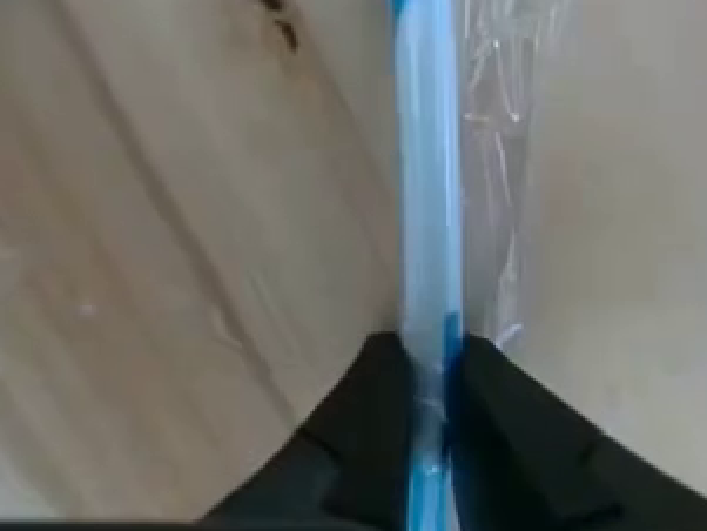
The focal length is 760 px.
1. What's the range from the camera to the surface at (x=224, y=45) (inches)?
about 3.8 in
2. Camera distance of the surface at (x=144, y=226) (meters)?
about 0.103 m
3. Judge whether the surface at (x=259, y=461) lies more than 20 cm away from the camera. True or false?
false
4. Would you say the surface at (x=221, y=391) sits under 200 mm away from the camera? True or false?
true
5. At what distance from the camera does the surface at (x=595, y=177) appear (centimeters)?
about 10.4 cm
